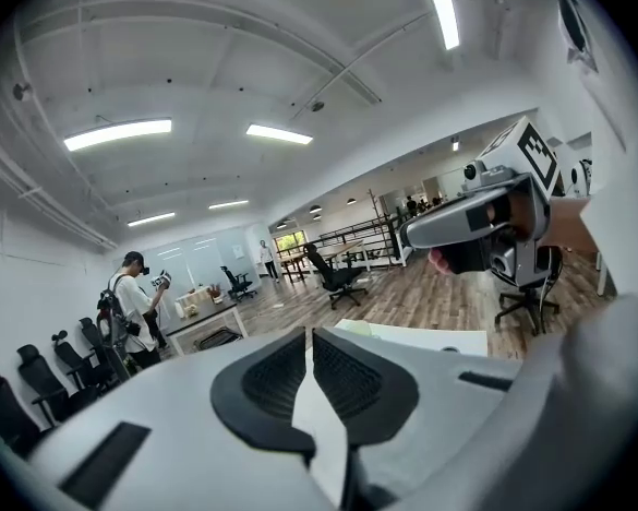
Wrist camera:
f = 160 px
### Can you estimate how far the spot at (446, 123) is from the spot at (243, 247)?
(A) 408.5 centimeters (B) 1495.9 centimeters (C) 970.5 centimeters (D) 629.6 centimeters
D

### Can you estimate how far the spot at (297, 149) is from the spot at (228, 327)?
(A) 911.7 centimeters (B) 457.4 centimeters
B

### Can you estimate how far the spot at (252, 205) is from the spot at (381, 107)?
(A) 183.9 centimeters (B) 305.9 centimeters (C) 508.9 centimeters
C

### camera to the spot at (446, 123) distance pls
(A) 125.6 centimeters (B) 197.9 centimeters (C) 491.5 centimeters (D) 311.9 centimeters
B

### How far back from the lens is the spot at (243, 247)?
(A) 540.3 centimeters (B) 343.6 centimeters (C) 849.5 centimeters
A

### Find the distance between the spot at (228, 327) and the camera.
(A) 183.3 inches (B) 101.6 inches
B

